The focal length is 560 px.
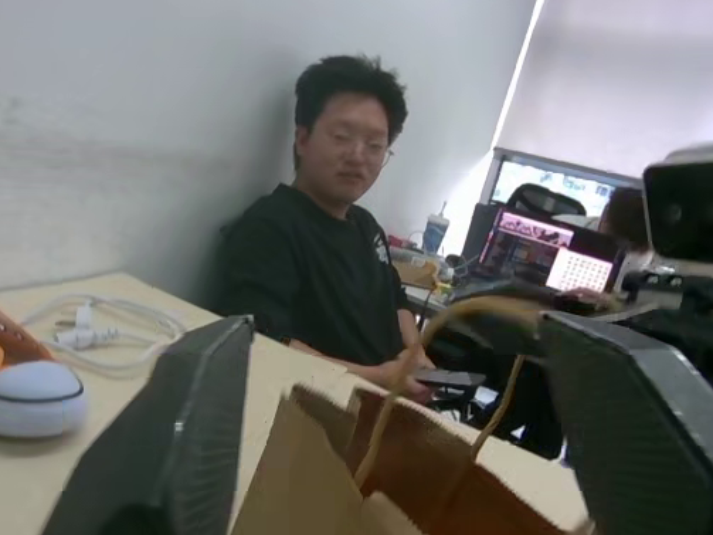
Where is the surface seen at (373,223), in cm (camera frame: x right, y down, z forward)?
(3.9, -9.6, 125.6)

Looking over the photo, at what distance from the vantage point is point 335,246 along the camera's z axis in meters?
1.134

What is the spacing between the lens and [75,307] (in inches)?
28.00

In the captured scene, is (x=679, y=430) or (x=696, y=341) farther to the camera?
(x=696, y=341)

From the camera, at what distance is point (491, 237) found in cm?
149.7

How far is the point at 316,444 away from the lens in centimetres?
18.0

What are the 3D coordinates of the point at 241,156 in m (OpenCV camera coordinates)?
(-0.220, -0.212, 1.084)

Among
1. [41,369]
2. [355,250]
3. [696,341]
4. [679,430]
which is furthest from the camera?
[355,250]

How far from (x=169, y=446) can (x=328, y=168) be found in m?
1.065

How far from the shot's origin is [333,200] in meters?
1.144

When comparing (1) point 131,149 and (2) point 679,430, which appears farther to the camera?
(1) point 131,149

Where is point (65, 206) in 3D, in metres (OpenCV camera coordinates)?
(-0.404, -0.085, 0.771)

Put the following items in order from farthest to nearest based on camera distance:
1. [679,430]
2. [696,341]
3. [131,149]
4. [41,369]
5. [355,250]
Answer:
[355,250]
[131,149]
[41,369]
[696,341]
[679,430]

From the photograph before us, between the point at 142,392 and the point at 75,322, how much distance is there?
663mm

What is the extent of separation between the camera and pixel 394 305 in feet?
4.178

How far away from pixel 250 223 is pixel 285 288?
0.468 ft

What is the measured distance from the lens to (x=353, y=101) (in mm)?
1086

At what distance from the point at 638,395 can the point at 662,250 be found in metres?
0.171

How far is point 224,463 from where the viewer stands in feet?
0.261

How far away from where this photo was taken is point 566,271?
1.417m

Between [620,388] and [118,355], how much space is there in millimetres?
622

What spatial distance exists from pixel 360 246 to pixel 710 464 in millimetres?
1137
